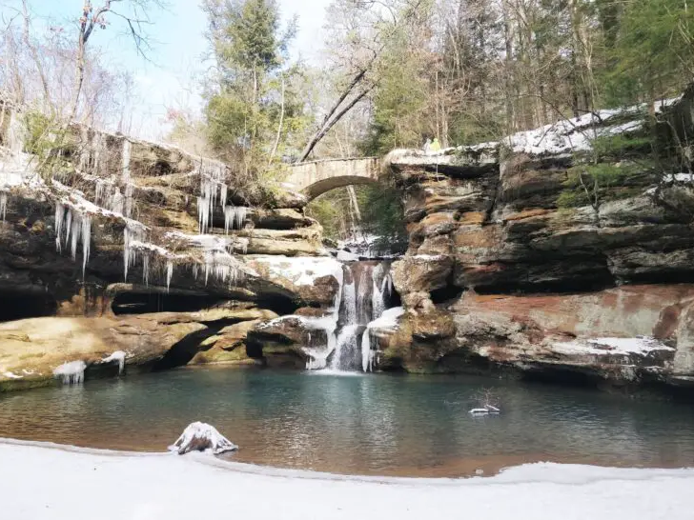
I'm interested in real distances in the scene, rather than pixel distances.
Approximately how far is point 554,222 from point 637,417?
5666 millimetres

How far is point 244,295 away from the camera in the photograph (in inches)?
660

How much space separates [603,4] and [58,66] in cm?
1441

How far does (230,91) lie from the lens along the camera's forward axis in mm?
23809

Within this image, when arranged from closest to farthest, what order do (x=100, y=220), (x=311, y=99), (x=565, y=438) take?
(x=565, y=438)
(x=100, y=220)
(x=311, y=99)

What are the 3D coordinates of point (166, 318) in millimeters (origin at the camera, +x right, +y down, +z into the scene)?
(-5672, 1840, 14775)

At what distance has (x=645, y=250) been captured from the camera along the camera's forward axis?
37.3 feet

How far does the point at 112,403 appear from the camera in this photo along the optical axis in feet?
30.4

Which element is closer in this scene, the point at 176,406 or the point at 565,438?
the point at 565,438

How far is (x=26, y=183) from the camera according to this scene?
34.3ft

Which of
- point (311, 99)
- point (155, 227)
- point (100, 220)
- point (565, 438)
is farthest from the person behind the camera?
point (311, 99)

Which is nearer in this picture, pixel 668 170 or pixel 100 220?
pixel 668 170

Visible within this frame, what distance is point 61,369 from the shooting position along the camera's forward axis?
1111cm

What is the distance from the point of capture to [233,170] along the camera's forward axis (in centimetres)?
1801

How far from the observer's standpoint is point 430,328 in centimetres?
1393

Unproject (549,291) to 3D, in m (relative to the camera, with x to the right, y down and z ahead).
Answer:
(6.14, 0.97, 14.49)

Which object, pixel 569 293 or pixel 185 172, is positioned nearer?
pixel 569 293

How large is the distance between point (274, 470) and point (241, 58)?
24.3 meters

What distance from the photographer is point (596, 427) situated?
7.75 meters

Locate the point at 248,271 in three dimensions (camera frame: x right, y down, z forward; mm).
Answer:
(-3360, 405, 16066)

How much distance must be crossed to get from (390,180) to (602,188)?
9.82m

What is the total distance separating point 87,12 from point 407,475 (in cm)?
1597

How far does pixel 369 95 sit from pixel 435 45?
447 centimetres
